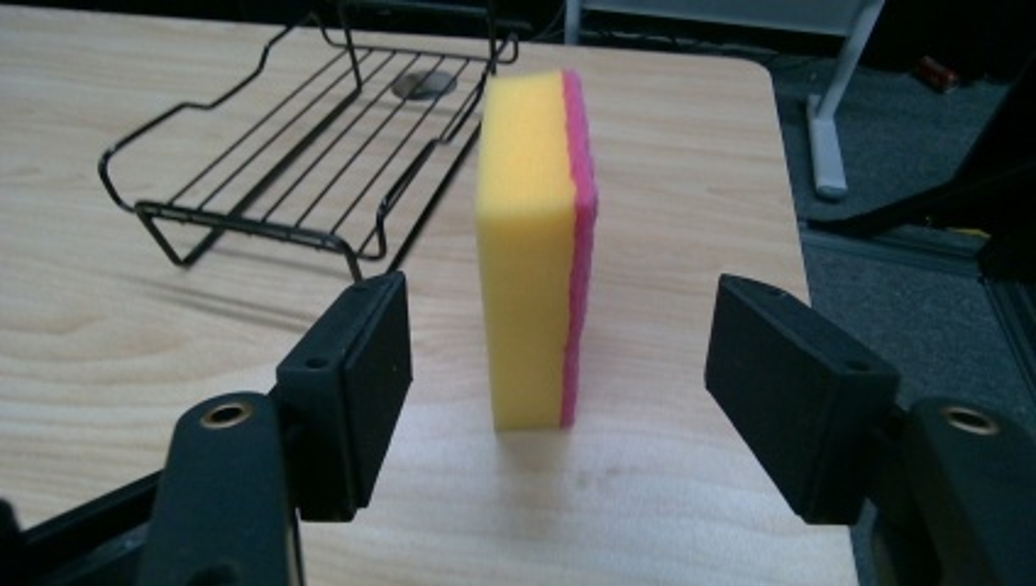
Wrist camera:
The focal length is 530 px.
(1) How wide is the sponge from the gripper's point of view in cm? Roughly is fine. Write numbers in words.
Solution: three centimetres
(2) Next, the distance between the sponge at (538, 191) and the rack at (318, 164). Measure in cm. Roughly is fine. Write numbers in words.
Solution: twenty-five centimetres
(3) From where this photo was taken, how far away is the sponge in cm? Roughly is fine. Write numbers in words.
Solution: thirteen centimetres
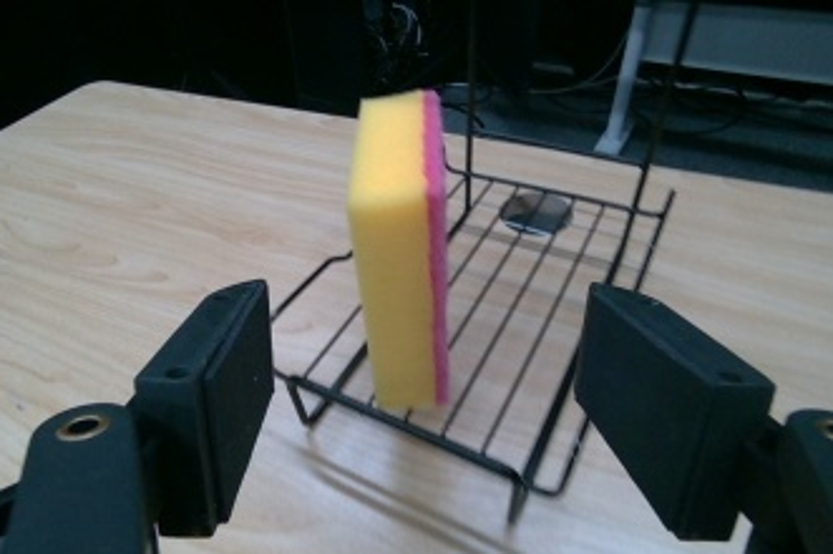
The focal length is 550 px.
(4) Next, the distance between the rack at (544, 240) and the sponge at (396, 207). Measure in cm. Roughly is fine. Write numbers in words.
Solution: twenty-two centimetres
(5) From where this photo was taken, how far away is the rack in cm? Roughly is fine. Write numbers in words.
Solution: thirty-six centimetres
